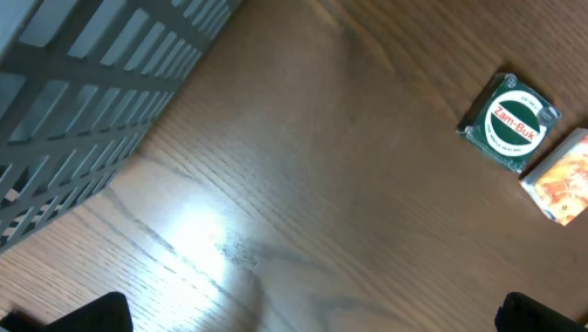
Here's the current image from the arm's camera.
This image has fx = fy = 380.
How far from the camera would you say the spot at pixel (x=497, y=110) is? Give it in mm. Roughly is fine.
320 mm
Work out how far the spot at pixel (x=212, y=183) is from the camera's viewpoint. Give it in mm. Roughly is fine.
350 mm
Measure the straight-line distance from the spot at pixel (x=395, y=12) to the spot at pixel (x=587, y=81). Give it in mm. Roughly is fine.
191 mm
